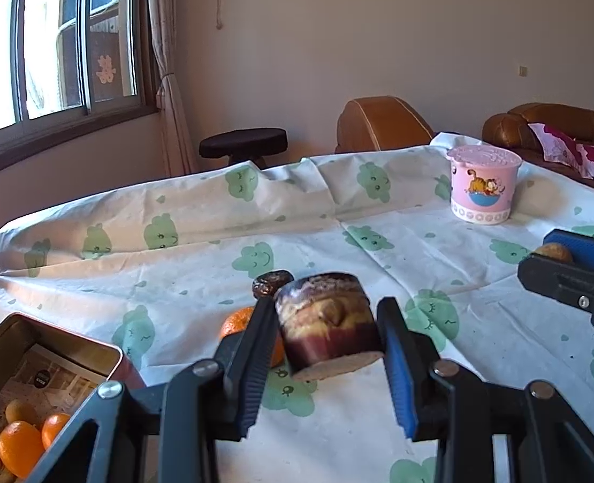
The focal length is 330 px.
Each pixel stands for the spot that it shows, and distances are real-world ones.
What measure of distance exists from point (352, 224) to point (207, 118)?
235.2 cm

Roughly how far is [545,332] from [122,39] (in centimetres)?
251.7

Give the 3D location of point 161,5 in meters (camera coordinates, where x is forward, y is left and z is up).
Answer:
(1.666, 0.973, 1.579)

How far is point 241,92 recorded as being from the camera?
2.302 metres

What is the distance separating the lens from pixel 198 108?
2.367 m

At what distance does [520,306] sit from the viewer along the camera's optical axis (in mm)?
228

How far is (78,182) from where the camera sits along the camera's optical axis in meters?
1.350

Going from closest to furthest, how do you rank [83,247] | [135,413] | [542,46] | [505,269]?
[135,413]
[505,269]
[83,247]
[542,46]

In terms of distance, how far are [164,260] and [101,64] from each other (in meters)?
1.954

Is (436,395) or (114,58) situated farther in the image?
(114,58)

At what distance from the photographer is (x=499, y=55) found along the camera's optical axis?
1955mm

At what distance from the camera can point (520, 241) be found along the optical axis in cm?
31.8

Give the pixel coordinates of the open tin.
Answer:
[9,371]

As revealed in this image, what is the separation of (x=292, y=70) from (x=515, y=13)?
77.68 inches

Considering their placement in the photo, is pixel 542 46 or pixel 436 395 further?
pixel 542 46

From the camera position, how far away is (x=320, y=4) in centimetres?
195.3

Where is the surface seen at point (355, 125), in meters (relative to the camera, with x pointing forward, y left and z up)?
(1.548, -0.288, 0.582)

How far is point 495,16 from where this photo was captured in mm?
1804
